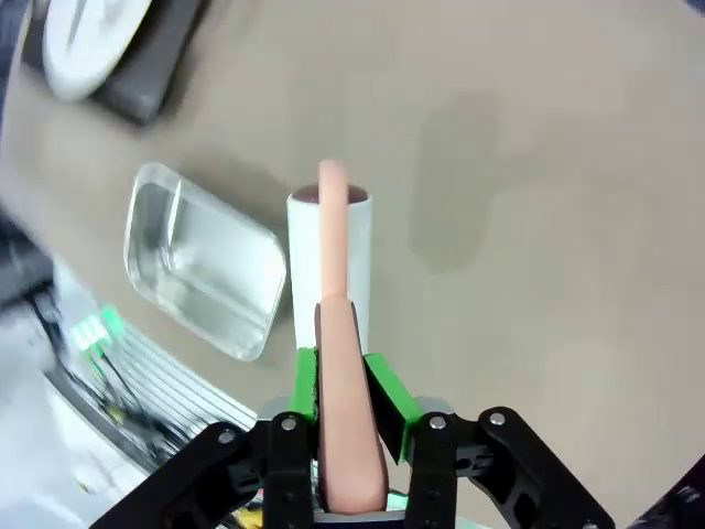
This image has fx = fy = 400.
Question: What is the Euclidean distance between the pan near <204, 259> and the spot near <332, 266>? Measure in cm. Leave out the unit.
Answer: 29.1

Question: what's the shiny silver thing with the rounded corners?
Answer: it's a rectangular metal tray.

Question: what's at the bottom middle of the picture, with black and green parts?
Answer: a robot gripper

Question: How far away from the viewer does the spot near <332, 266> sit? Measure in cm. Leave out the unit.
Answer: 16.6

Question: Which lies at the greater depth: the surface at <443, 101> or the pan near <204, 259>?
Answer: pan near <204, 259>

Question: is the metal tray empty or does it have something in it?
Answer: the metal tray is empty.

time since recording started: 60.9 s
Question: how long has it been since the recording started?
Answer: it's been 60.9 seconds since the recording started.

